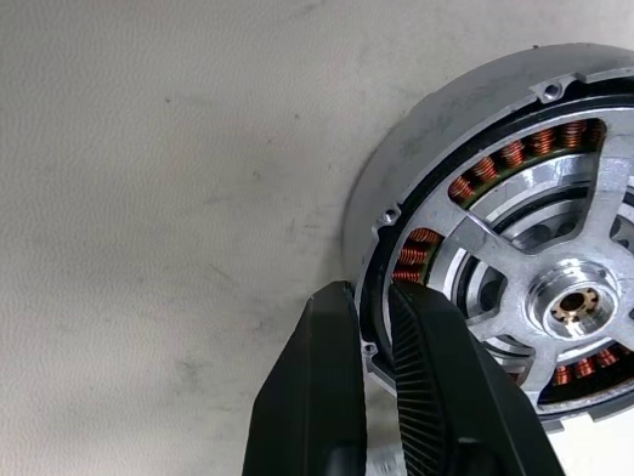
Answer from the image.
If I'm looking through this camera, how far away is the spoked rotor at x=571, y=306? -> The spoked rotor at x=571, y=306 has a depth from the camera of 100 millimeters.
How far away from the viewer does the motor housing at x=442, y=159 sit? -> From the lens, the motor housing at x=442, y=159 is about 88 millimeters away.
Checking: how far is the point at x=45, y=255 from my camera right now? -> Seen from the camera, the point at x=45, y=255 lies at a depth of 104 millimeters.
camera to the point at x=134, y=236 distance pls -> From the viewpoint of this photo, the point at x=134, y=236 is 108 millimeters away.
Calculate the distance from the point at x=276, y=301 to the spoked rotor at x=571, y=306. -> A string stretched from the point at x=276, y=301 to the spoked rotor at x=571, y=306 would measure 67 millimeters.
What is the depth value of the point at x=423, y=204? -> From the lens, the point at x=423, y=204 is about 91 millimeters away.
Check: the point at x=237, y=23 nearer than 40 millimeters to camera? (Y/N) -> N
